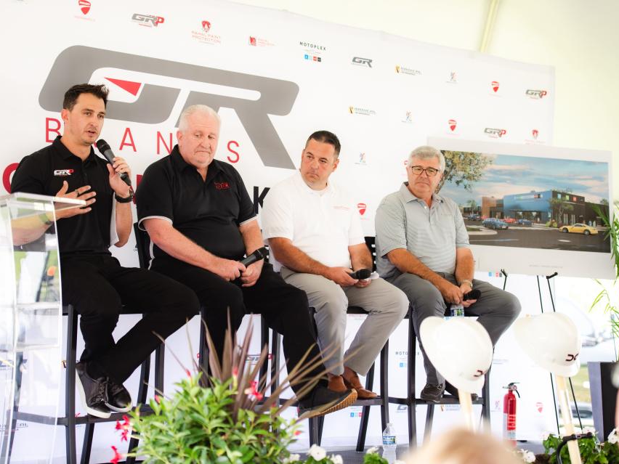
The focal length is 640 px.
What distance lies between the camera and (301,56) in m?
4.09

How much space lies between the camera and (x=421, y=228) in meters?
3.81

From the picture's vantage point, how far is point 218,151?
378 cm

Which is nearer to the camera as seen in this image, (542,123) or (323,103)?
(323,103)

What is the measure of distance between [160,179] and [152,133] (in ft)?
2.10

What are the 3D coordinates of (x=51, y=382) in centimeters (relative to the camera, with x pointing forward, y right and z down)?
(181, -73, 42)

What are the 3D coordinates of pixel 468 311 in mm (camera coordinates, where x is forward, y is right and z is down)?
(3676, 908, 455)

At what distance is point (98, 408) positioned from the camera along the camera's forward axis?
250 cm

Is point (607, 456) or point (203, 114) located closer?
point (607, 456)

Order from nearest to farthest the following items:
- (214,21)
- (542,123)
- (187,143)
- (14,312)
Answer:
(14,312) → (187,143) → (214,21) → (542,123)

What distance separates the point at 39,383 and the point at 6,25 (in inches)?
86.3

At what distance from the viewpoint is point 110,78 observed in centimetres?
349

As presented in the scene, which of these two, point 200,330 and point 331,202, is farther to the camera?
point 331,202

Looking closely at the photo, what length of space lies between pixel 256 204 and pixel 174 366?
1055 millimetres

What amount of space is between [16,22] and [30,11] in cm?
10

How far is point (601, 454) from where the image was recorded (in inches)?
102

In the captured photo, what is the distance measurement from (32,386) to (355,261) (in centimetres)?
218

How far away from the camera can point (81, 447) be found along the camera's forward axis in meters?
3.27

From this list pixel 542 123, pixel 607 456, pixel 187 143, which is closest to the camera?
pixel 607 456

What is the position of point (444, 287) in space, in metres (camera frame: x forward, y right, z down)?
(3.50, 0.74, 0.30)

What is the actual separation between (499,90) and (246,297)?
9.06 ft

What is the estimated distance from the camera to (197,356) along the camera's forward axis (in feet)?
11.6

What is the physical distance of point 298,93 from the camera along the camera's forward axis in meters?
4.06
